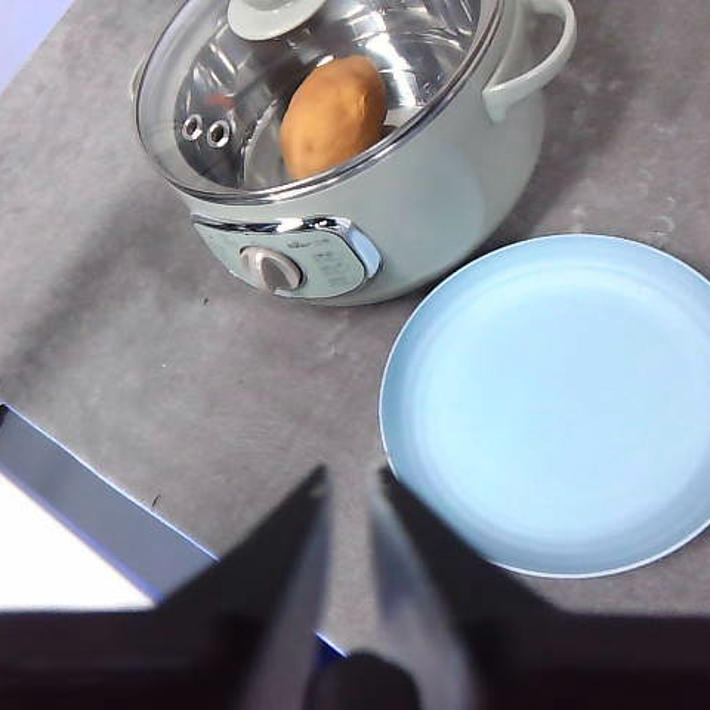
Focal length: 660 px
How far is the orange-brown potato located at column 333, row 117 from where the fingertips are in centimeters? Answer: 33.0 centimetres
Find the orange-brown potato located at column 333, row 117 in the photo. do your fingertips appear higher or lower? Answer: lower
